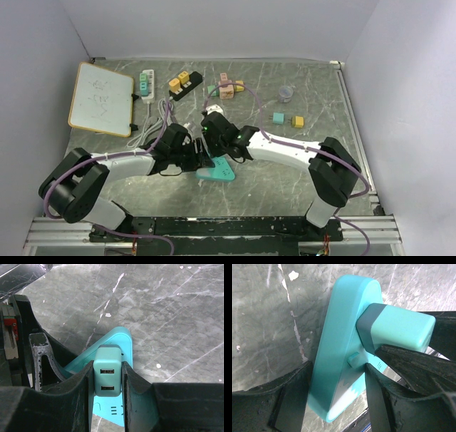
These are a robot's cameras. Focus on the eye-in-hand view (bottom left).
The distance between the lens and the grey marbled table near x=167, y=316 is 20 cm.
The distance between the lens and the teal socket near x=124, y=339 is 16 cm.
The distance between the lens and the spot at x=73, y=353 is 21 cm.
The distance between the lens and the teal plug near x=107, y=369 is 12 cm.
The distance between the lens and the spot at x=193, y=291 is 19 cm.
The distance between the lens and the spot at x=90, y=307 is 21 cm.
